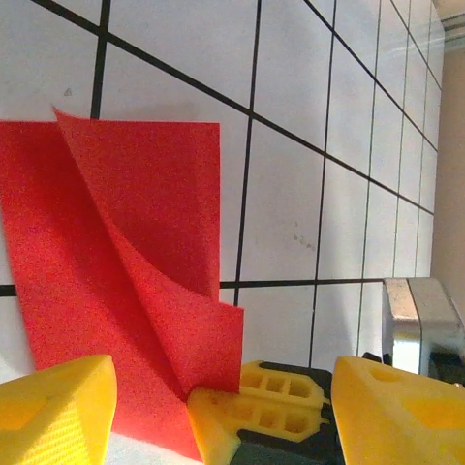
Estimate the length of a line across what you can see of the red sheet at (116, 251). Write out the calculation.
Physical span ≈ 13.9 cm
Endpoints: (100, 121), (141, 439)
Span in the image = √((141 - 100)² + (439 - 121)²) = 321 px
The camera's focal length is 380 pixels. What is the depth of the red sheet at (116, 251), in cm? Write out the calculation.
Distance = focal length · physical span / span in the image = 380 · 13.9 / 321 = 16.5 cm
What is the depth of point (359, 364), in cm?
8.3
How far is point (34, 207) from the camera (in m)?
0.132
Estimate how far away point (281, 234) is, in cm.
25.6
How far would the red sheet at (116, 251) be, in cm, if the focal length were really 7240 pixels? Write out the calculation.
Distance = focal length · physical span / span in the image = 7240 · 13.9 / 321 = 313.5 cm
